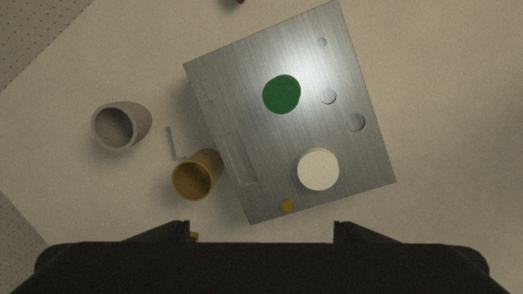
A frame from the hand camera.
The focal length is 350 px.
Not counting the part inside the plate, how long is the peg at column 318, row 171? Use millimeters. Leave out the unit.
13
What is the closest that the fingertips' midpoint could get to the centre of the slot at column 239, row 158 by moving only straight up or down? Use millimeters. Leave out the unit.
61
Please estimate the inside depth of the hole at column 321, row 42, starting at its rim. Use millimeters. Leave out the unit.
6
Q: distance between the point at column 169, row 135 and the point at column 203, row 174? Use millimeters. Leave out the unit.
65
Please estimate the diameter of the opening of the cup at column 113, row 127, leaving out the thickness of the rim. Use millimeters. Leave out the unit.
46
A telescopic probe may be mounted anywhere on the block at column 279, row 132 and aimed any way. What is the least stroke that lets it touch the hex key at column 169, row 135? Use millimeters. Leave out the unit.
68
